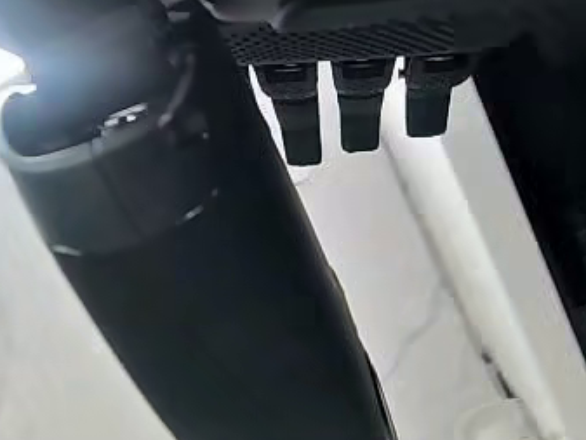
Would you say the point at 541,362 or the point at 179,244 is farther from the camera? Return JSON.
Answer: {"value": "point at 541,362"}
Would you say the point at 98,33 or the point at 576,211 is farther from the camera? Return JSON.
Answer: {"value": "point at 576,211"}
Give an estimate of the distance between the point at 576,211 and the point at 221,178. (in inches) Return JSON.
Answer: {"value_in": 18.1}
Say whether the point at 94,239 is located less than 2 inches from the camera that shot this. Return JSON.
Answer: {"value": false}
